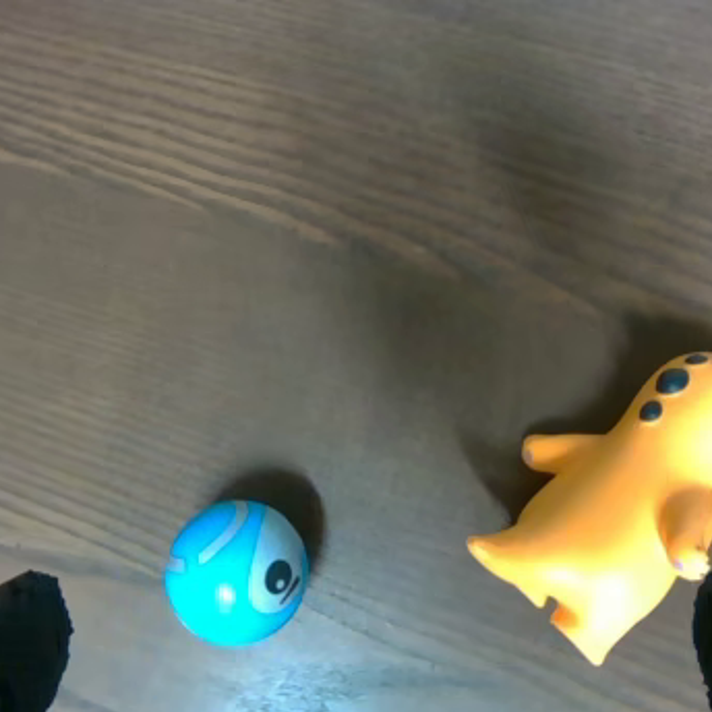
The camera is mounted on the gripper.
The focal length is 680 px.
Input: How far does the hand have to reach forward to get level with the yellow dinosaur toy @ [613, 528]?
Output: Roughly 13.4 centimeters ahead of the tips.
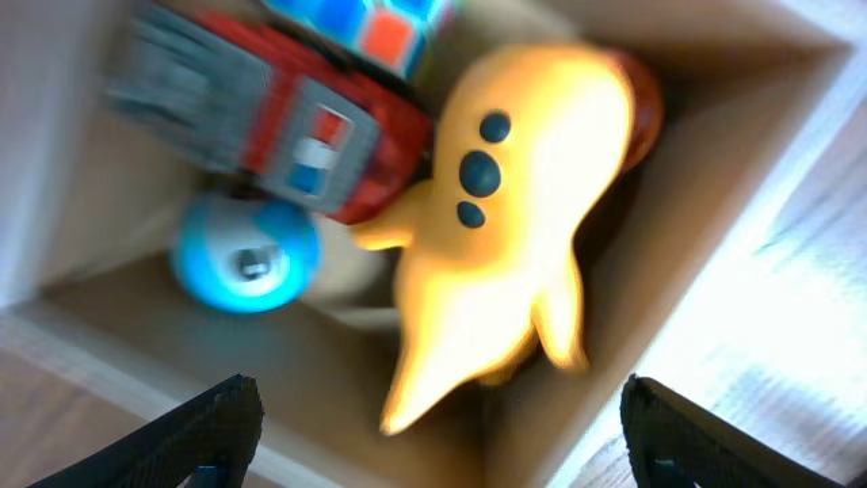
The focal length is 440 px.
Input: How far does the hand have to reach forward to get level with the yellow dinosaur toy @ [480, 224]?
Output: Roughly 5.8 centimeters ahead of the tips.
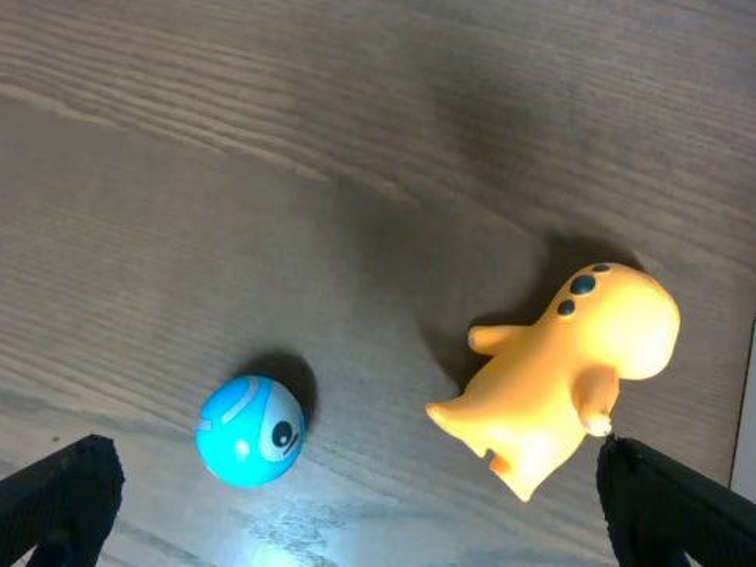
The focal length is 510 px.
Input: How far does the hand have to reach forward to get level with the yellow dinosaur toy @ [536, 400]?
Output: Roughly 13.4 centimeters ahead of the tips.
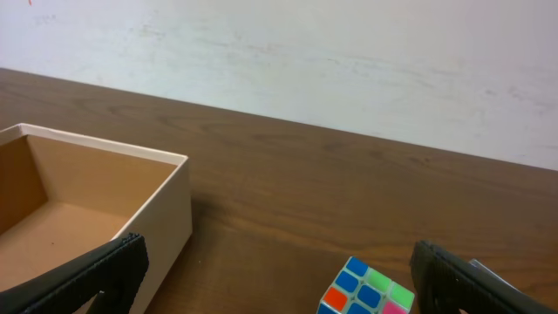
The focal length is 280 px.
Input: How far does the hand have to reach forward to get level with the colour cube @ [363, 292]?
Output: Roughly 8.1 centimeters ahead of the tips.
